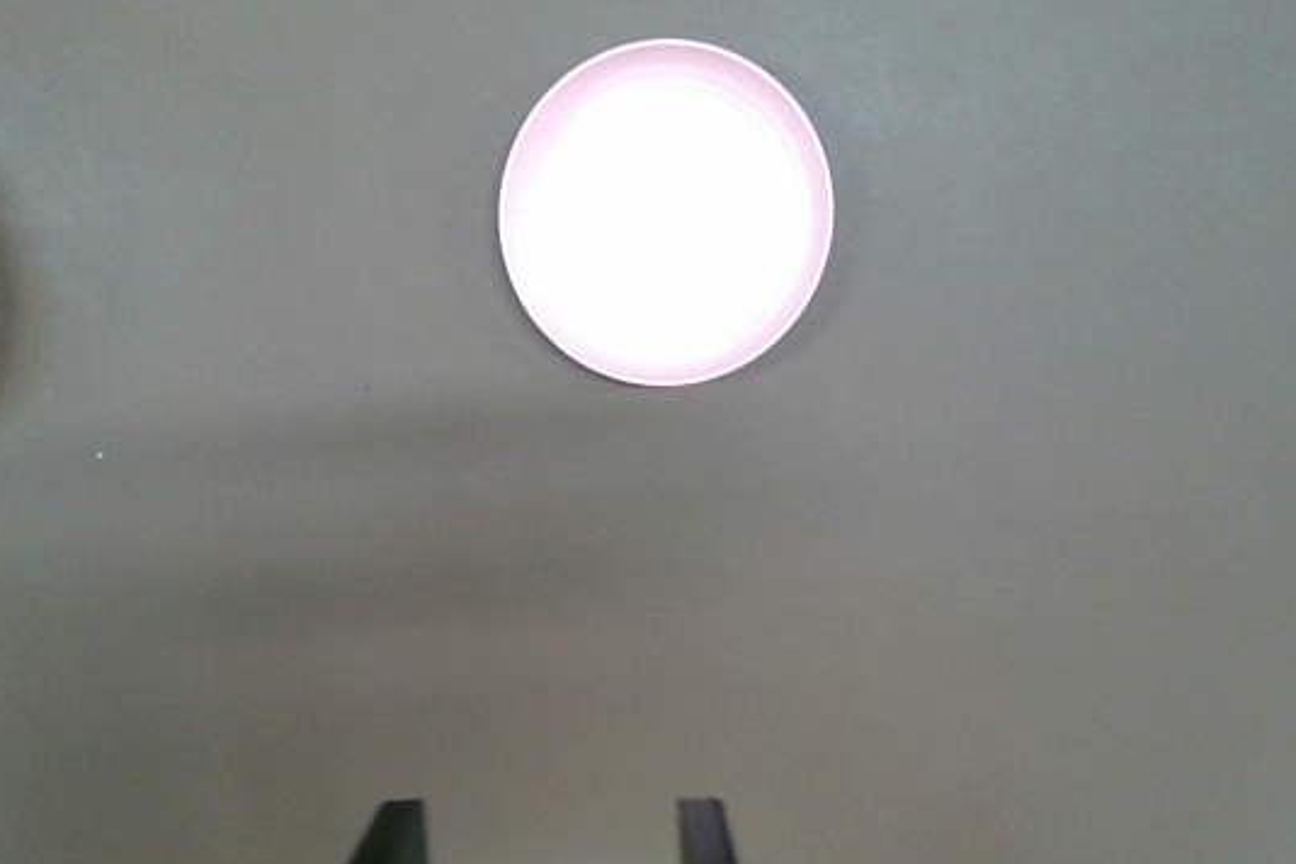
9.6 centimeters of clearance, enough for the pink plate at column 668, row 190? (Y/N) N
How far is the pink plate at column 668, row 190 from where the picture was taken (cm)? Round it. The depth is 56 centimeters.
